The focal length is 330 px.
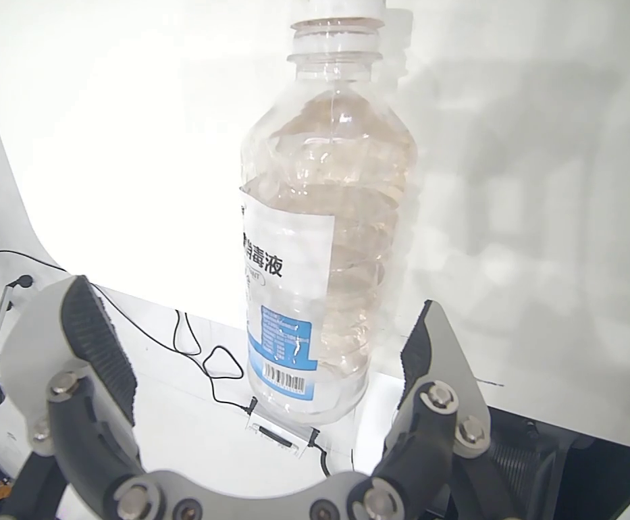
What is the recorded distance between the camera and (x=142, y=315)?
1.174 m

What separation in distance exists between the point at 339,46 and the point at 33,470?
0.135 meters

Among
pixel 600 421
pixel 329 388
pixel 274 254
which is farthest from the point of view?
pixel 600 421

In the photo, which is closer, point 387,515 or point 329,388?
point 387,515

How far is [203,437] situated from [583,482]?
1.397 meters

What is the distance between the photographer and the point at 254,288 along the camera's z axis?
0.409 ft

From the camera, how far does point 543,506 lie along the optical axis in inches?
23.45

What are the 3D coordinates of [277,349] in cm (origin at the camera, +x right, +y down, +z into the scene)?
(-1.5, 3.6, 12.8)

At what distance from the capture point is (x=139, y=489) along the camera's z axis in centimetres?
5.2

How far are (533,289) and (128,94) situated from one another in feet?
0.772

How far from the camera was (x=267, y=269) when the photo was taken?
0.115 meters

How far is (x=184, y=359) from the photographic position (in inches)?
48.24

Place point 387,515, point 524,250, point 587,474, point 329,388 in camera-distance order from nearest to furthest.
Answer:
point 387,515 < point 329,388 < point 524,250 < point 587,474

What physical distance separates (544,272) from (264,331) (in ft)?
0.424

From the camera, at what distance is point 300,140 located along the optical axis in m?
0.100

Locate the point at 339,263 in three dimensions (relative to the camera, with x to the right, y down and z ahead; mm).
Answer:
(8, 1, 113)

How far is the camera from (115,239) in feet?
0.749

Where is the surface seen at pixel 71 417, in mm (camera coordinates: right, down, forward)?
(-56, 37, 63)

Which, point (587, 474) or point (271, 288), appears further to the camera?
point (587, 474)

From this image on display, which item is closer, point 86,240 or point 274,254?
point 274,254

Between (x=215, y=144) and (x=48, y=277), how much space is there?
1557mm

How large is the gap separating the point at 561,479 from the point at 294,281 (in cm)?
79.2

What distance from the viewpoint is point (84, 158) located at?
203mm
